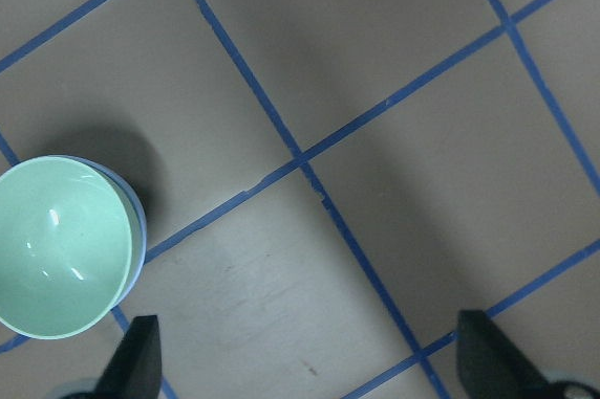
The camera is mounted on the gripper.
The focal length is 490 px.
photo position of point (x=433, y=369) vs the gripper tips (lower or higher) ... Lower.
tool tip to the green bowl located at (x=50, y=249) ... 0.388 meters.
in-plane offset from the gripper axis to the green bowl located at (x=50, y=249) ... Left: 0.226 meters, down: 0.076 meters.
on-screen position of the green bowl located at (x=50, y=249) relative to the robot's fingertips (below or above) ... Above.
